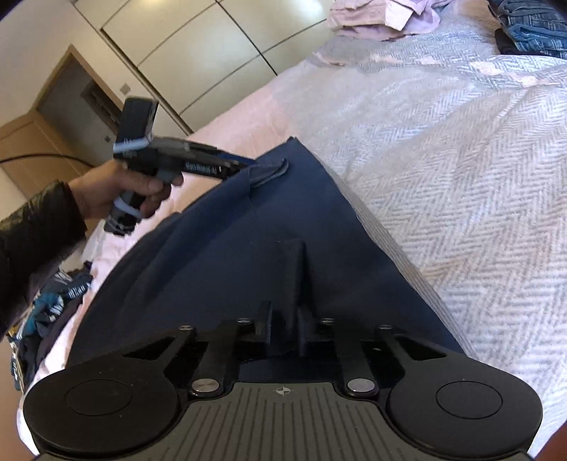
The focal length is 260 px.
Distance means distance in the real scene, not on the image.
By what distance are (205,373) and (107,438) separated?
0.033m

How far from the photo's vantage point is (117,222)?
271 mm

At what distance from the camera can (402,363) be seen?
6.1 cm

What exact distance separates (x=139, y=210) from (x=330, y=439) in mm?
306

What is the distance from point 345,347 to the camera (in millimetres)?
74

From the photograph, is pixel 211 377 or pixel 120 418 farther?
pixel 211 377

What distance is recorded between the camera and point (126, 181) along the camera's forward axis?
250 mm

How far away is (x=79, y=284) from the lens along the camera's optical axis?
1.974ft

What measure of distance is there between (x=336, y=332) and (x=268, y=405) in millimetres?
41

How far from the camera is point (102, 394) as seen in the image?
0.045 m

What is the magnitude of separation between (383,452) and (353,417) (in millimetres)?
11

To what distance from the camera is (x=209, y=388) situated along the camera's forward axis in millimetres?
55

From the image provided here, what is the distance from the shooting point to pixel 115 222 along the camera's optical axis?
0.270m

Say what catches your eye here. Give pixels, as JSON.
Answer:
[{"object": "navy garment", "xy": [248, 255]}]

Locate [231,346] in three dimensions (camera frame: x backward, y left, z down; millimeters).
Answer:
(-76, 17, 31)

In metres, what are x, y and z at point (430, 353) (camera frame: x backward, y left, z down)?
(-0.068, -0.045, 0.033)
